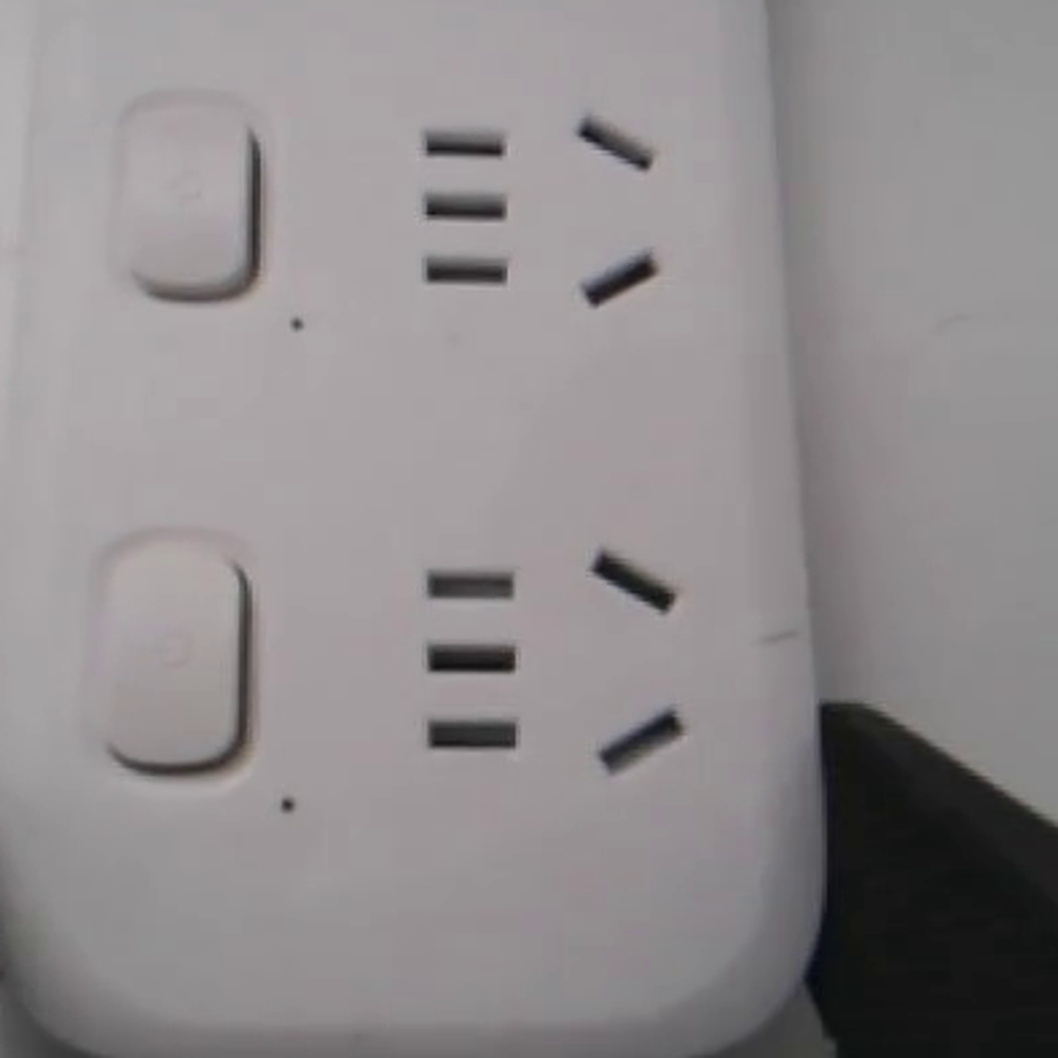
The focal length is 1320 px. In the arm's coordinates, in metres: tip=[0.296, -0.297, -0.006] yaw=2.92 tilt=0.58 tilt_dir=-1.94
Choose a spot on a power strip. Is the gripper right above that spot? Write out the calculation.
Power strip: pixel (393, 463)
Where the gripper would land: (405, 861)
Error right in the image ≈ -0.004 m
Error up in the image ≈ 0.032 m
Image right, in the arm's axes = (cos(yaw), sin(yaw)) = (cos(2.92), sin(2.92)) = (-0.976, 0.220)
Image up, in the arm's axes = (-sin(yaw), cos(yaw)) = (-0.220, -0.976)
Move = error right · image right + error up · image up = -0.004 · (-0.976, 0.220) + 0.032 · (-0.220, -0.976) = (-0.003, -0.032) m
Goal = tip + move = (0.296, -0.297) + (-0.003, -0.032) = (0.293, -0.329) m
Length of the move = √((-0.003)² + (-0.032)²) = 0.032 m
Lined up (within 0.02 m)? 0.032 ≥ 0.02, so no
